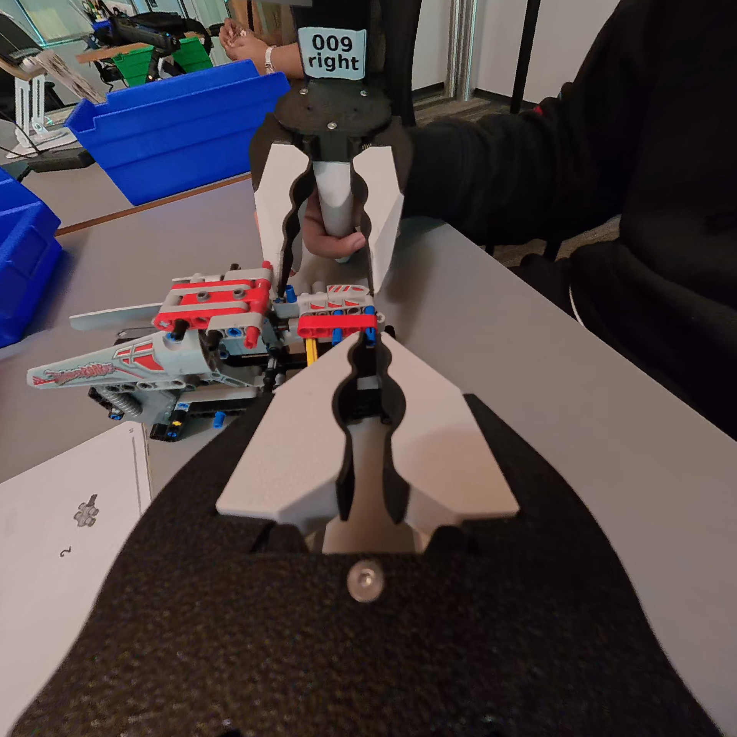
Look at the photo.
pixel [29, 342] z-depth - 0.287 metres.
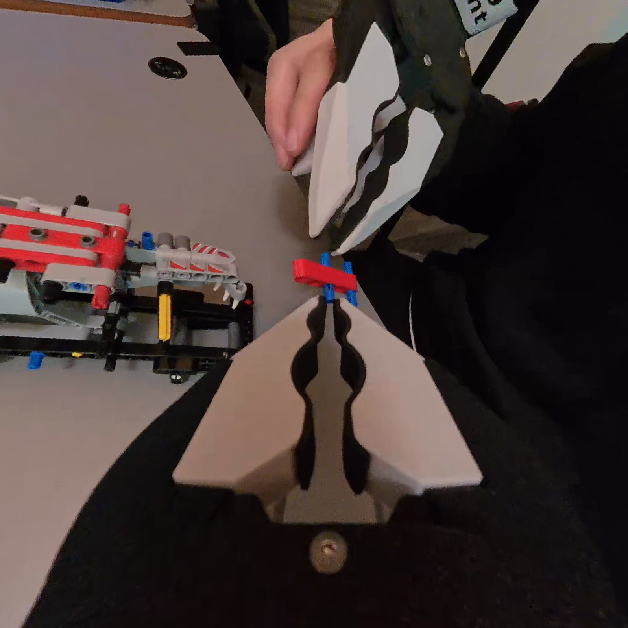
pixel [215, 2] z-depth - 0.792 metres.
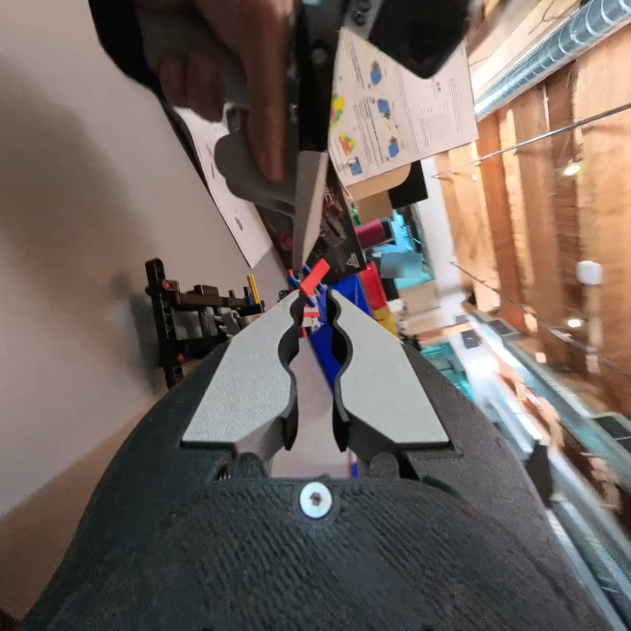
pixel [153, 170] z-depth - 0.231 metres.
